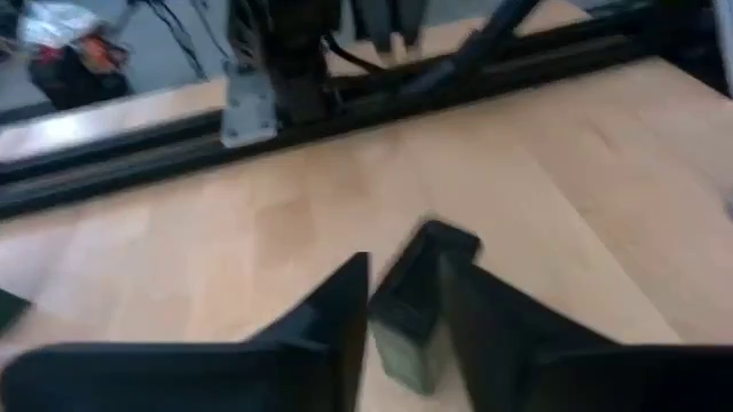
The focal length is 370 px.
I want to know how far the black spice box near <415, 308> is from the camera. I need it in meters. A rough figure will do.

0.15

From the camera's point of view, which is nearer: point <157, 52> or point <425, 136>?

point <425, 136>

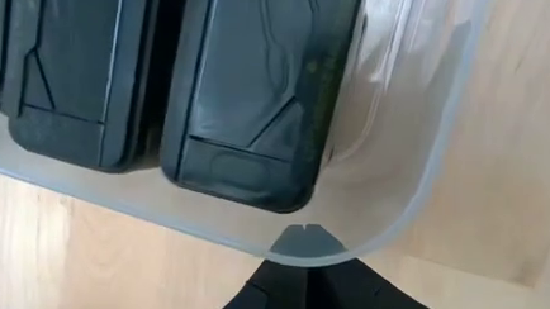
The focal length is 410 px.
I want to know how far point <13, 94> is from the camera. I need it in meters. A rough figure will do.

0.08

From the camera's point of view, which is nearer: point <61, 255> or point <526, 3>?

point <526, 3>

